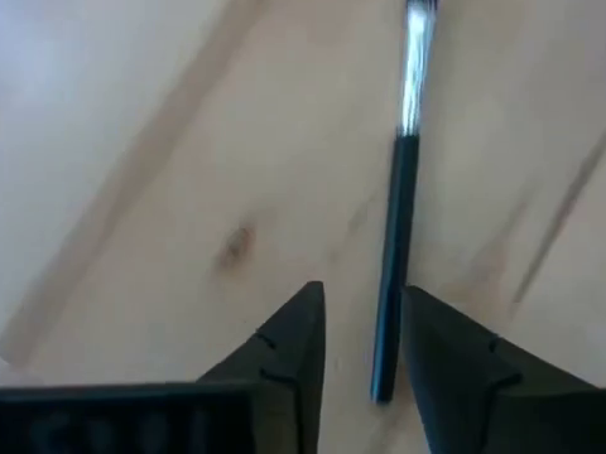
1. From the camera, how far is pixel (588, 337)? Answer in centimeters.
11.7 centimeters
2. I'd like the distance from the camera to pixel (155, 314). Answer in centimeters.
12.6 centimeters
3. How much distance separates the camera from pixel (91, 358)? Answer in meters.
0.126 meters
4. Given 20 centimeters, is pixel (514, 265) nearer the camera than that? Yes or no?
yes
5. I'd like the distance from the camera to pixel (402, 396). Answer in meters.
0.119 meters
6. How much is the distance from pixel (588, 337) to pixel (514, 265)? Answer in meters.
0.031 meters
